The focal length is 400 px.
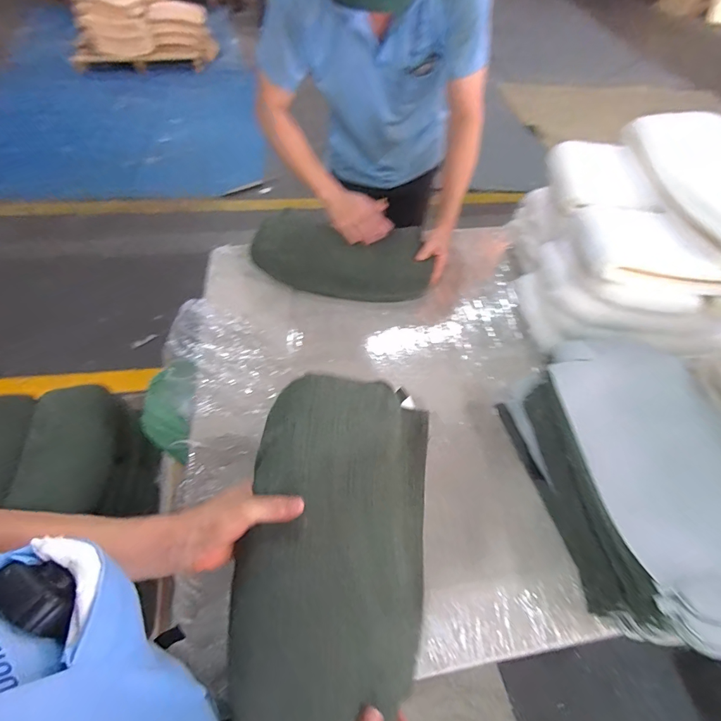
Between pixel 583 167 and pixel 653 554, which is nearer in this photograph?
pixel 653 554

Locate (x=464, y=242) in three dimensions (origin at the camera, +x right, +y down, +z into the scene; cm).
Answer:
(30.8, -34.4, 118.5)

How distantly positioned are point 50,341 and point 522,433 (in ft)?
6.947

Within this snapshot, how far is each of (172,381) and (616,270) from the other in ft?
2.896

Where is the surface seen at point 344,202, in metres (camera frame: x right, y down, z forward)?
(-0.037, -0.386, 1.012)

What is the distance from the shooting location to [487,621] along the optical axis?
578mm

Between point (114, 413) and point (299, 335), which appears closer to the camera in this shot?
point (299, 335)

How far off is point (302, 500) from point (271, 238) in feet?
2.340

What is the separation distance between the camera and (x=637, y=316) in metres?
0.760

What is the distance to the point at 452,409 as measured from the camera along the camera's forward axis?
32.23 inches

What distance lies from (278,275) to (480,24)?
2.213 ft

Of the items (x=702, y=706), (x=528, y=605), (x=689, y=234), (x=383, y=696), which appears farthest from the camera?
(x=702, y=706)

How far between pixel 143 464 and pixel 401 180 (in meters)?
1.181

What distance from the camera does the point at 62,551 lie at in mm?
245

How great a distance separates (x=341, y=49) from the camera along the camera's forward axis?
905mm

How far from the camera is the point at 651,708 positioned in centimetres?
103.7

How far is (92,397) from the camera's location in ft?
3.755

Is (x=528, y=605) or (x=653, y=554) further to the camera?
(x=528, y=605)

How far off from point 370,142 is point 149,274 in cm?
138.6

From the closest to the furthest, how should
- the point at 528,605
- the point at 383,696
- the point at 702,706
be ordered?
the point at 383,696
the point at 528,605
the point at 702,706

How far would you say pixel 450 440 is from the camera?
77.1 cm

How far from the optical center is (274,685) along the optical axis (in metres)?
0.395

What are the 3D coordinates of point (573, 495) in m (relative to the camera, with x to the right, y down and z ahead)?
(0.376, 0.239, 0.670)
